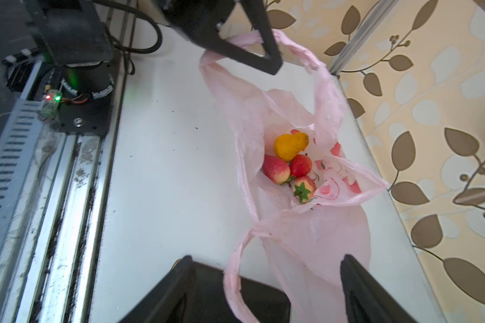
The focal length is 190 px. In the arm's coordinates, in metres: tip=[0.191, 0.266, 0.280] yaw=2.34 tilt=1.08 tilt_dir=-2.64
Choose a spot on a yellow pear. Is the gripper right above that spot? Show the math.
Yellow pear: at (289, 146)
Spot straight below the gripper: (190, 278)
Error right in the image ≈ 0.166 m
Error up in the image ≈ 0.248 m
Image right, in the arm's axes = (cos(yaw), sin(yaw)) = (cos(2.34), sin(2.34)) = (-0.696, 0.718)
Image up, in the arm's axes = (-sin(yaw), cos(yaw)) = (-0.718, -0.696)
Move = error right × image right + error up × image up = 0.166 × (-0.696, 0.718) + 0.248 × (-0.718, -0.696) = (-0.294, -0.053) m
Goal = tip + move = (0.191, 0.266) + (-0.294, -0.053) = (-0.103, 0.213) m
Length of the move = √((-0.294)² + (-0.053)²) = 0.299 m
Lined up (within 0.02 m)? 0.299 ≥ 0.02, so no
